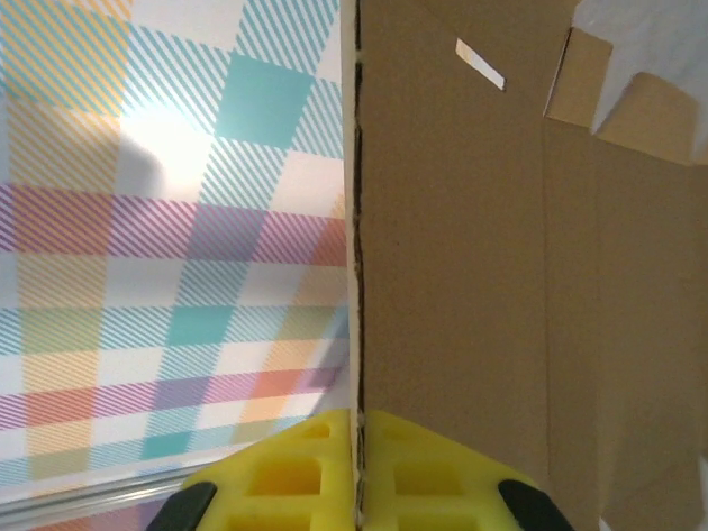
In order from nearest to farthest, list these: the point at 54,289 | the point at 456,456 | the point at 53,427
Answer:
the point at 456,456 < the point at 54,289 < the point at 53,427

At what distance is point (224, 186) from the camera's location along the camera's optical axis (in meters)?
0.516

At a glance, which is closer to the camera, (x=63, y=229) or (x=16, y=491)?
(x=63, y=229)

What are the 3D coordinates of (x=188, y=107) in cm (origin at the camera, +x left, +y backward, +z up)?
(16.6, -43.9, 15.9)

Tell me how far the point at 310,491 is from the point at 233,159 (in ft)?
1.538

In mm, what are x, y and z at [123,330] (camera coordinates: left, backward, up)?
(322, -607, -91)

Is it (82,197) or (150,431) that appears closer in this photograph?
(82,197)

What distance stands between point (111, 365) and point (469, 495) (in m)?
0.703

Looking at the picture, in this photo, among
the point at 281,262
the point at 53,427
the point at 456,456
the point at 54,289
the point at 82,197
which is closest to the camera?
the point at 456,456

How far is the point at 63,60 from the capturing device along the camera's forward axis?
0.372 metres

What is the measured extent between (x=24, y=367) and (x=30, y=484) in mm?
328

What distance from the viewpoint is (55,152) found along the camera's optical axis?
419mm

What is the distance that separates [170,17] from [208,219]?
0.739ft

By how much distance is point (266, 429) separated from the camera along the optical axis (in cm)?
95.5

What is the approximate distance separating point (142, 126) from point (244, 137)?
0.337 ft

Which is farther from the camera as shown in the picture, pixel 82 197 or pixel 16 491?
pixel 16 491

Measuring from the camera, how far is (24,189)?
0.431 metres

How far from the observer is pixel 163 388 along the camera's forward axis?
28.58 inches

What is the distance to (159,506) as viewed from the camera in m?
0.890

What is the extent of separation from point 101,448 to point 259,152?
0.632 meters

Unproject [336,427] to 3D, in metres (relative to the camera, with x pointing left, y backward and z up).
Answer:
(0.003, -0.084, -0.031)

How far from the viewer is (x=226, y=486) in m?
0.063

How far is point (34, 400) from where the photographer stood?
63.1cm
